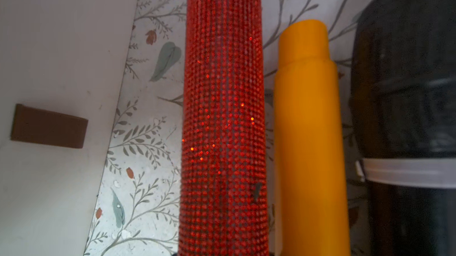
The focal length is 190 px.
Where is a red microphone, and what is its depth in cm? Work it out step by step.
Location: (222, 121)
Opposite edges: (181, 159), (265, 159)
Size in pixels = 265 − 181 = 84 px
Physical size ≈ 3.4 cm
Depth = focal length × physical size ÷ size in pixels = 190 × 3.4 ÷ 84 = 7.7 cm
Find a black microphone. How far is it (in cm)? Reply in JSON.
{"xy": [428, 226], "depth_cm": 6.9}
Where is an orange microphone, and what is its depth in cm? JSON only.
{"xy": [308, 166], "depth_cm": 8.7}
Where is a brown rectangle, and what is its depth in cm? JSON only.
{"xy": [49, 126], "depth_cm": 12.6}
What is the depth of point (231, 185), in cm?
7.1
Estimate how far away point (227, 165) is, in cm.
7.2
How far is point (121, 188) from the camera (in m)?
0.17
